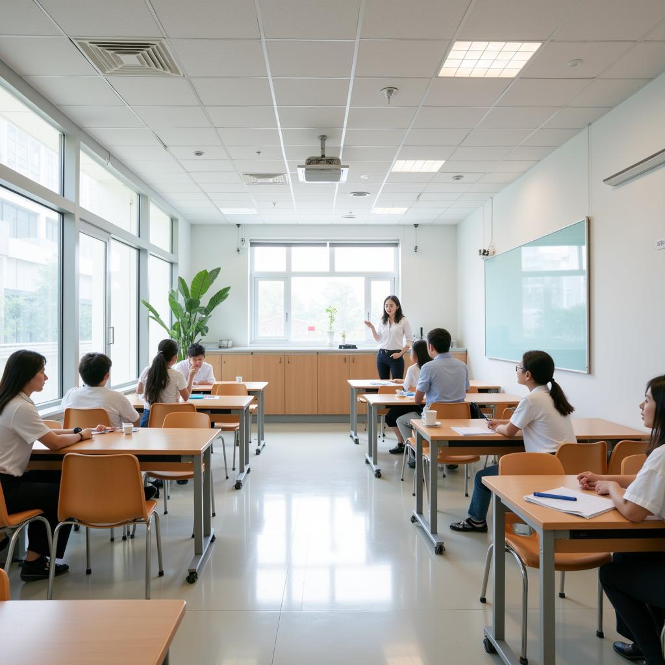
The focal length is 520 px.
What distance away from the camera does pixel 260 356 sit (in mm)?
8477

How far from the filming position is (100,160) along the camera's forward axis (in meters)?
5.40

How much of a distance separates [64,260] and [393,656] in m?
4.33

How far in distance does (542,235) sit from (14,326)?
5.23 m

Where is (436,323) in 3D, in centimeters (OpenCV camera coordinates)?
(186, -16, 923)

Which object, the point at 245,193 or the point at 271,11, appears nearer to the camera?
the point at 271,11

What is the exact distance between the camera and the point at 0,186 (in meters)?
3.97

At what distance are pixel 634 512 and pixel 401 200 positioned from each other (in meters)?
6.19

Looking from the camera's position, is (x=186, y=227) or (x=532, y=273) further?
(x=186, y=227)

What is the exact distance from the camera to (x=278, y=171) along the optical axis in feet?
20.2

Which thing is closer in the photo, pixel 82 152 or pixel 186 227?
pixel 82 152

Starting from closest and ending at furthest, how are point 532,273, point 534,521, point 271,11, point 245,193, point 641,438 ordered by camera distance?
point 534,521 → point 271,11 → point 641,438 → point 532,273 → point 245,193

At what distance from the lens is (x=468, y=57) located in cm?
361

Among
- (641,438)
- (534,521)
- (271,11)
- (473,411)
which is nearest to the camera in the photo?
(534,521)

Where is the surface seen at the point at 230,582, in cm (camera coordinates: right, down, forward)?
(-59, 144, 298)

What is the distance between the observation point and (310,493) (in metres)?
4.70

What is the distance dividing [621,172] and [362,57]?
2274 mm

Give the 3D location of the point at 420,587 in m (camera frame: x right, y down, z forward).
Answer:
(0.50, 1.44, 2.93)

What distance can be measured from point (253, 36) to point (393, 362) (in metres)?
4.93

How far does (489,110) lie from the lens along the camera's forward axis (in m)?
4.48

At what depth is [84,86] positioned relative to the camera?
404 centimetres

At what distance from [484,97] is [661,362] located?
2.48m

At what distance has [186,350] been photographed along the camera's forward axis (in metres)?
7.56
